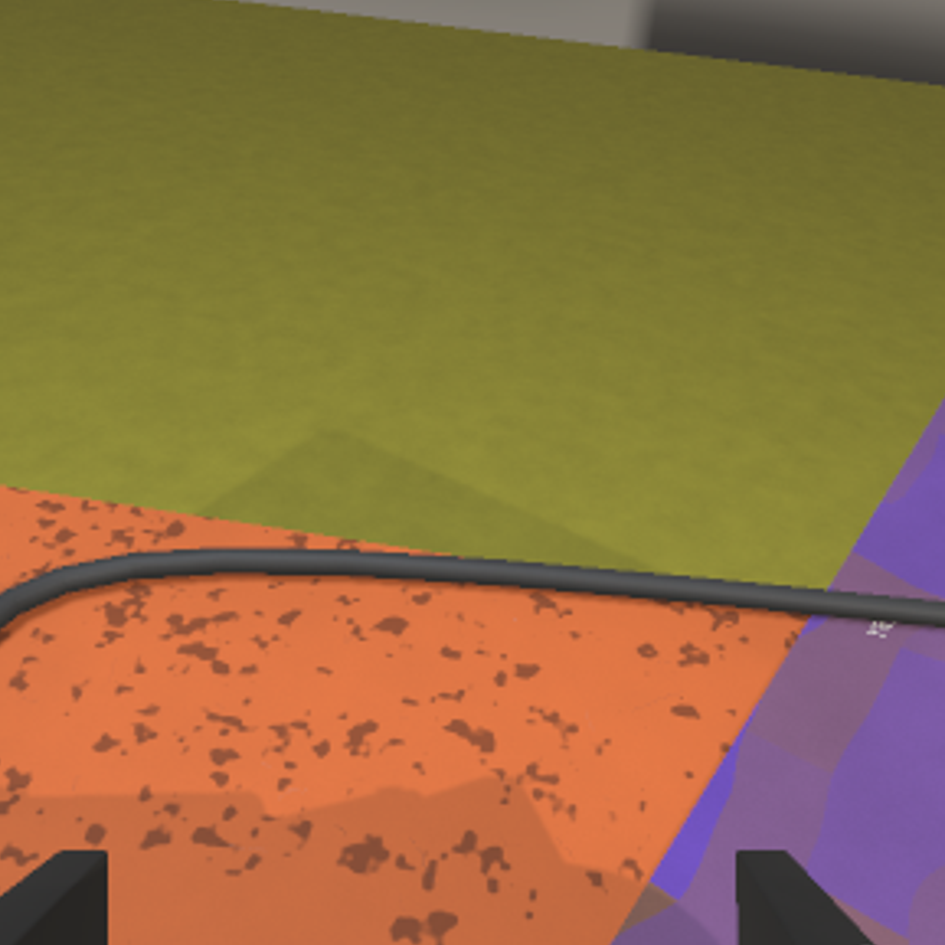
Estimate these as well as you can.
If you want to line up with the spot at pixel (351, 845), is it a left or a right move?
Answer:
Left
What's the along-axis gap between the gripper tips and the spot at pixel (351, 845)?
Answer:
Approximately 52 millimetres
